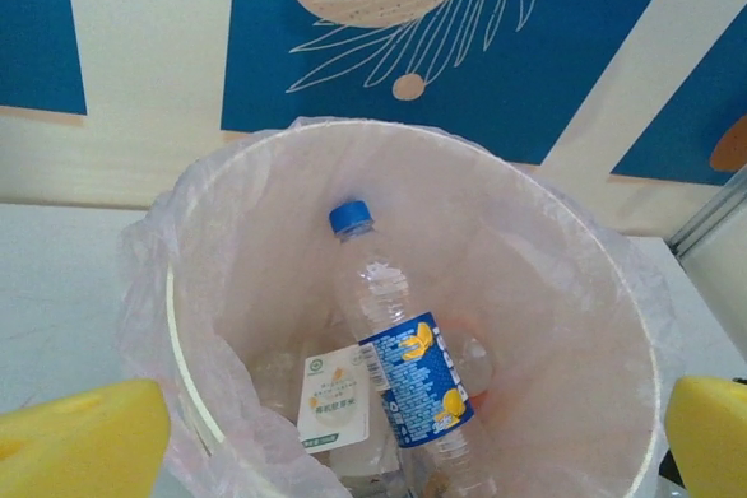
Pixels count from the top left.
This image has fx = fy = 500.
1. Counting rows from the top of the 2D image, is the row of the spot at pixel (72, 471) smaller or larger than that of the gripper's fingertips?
Larger.
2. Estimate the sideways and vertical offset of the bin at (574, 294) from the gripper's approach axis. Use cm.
Right 10.7 cm, down 12.0 cm.
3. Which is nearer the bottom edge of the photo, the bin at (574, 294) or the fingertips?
The fingertips.
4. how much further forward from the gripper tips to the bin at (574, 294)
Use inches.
~8.3 in.
